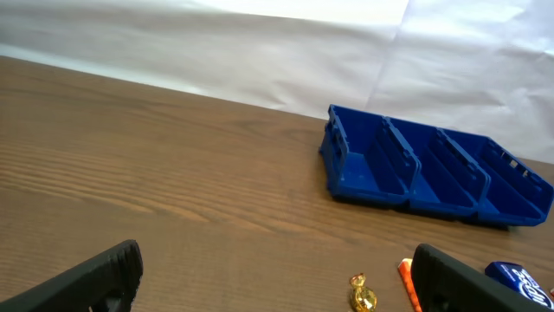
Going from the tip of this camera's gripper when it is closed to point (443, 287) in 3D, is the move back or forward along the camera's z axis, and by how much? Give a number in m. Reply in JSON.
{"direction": "back", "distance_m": 0.021}

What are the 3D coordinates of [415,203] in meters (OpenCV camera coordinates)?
(0.191, 0.062, 0.371)

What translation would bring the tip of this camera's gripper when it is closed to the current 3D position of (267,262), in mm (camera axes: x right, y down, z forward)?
(-4, 71, 187)

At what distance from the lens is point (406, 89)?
23.23 inches

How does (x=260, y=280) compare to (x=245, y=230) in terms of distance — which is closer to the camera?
(x=260, y=280)

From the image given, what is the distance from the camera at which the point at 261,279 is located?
10.49 inches

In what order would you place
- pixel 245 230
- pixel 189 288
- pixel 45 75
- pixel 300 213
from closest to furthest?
pixel 189 288, pixel 245 230, pixel 300 213, pixel 45 75

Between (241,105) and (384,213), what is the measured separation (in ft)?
1.176

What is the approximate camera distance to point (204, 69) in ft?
1.920

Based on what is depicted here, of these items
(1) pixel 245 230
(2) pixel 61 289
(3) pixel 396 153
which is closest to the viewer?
(2) pixel 61 289

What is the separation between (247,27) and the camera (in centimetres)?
54.4

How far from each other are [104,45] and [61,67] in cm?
10.6

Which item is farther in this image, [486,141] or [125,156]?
[486,141]

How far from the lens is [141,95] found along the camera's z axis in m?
0.539

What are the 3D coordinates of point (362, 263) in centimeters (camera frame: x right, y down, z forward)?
(9.9, 11.7, 30.6)

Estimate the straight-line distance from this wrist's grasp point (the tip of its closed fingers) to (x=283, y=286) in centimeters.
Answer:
19.0

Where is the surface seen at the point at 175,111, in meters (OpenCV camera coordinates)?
(-0.178, -0.083, 0.514)

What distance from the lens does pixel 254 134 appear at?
1.646 ft

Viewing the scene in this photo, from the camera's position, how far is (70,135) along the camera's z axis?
39.3 cm

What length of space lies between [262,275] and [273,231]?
5.9cm

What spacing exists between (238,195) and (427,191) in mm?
302

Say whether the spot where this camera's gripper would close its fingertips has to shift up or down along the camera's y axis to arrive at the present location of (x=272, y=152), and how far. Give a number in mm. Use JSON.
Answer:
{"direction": "up", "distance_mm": 44}

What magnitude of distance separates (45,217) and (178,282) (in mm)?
153

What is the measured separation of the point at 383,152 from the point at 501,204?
192 mm

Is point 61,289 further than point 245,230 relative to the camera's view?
No

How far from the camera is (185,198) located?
0.335 meters

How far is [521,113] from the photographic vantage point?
24.01 inches
